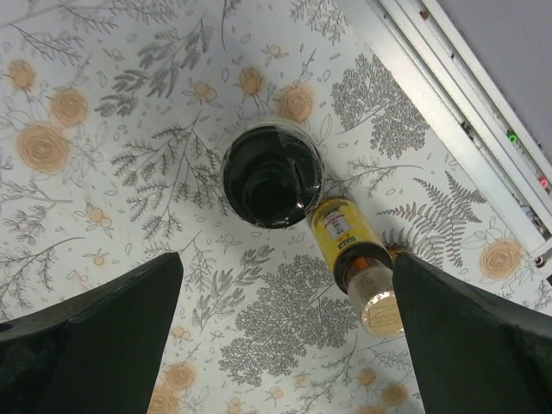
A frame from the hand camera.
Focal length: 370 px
Question: in the picture how much farther away the spot at pixel <534, 213> is than the spot at pixel <475, 18>
Give it in cm.
Answer: 5.4 cm

Question: Compare the depth of the spot at pixel <194, 110> and the spot at pixel <318, 366>. Which is farther?
Answer: the spot at pixel <318, 366>

Question: For this image, is the spot at pixel <235, 57> less than 70 cm away from the camera? Return a boolean.
Answer: true

Question: Give the depth of the spot at pixel <359, 188> relative to the camera. Give it in cm.
Answer: 31.9 cm

Question: What's the distance from my viewpoint to the spot at pixel <246, 127>? Give it in cm.
Answer: 30.2 cm

